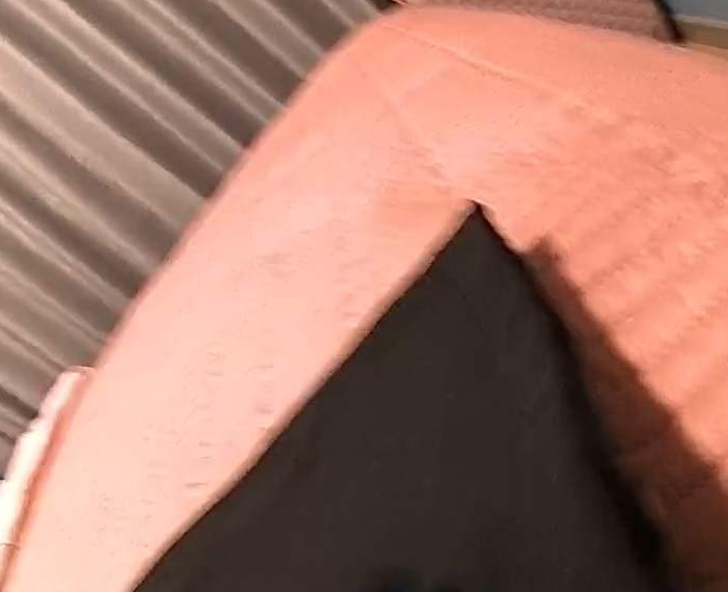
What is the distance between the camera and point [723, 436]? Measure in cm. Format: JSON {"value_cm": 14}
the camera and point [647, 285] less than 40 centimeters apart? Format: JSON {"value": true}
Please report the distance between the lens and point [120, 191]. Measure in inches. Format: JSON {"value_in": 74}
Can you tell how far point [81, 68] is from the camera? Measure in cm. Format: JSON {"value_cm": 172}
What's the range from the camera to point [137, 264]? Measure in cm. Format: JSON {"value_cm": 197}
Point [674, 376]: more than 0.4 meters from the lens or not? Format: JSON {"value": false}
